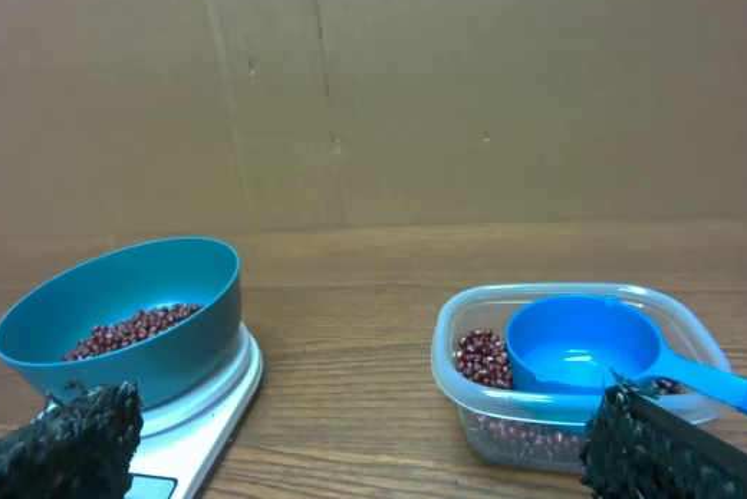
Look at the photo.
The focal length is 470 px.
fingertip-to-white scale located at (191, 424) displacement - 12.4 centimetres to the left / 17.8 centimetres down / 16.4 centimetres forward
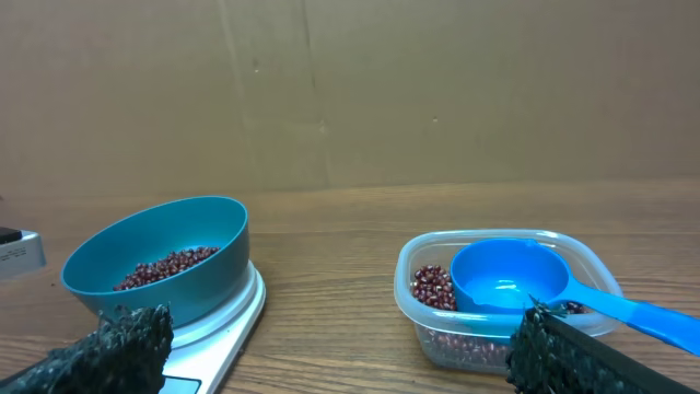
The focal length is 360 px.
fingertip-to-white scale located at (210, 339) displacement - 12.4 centimetres to the left / 17.9 centimetres down / 16.2 centimetres forward
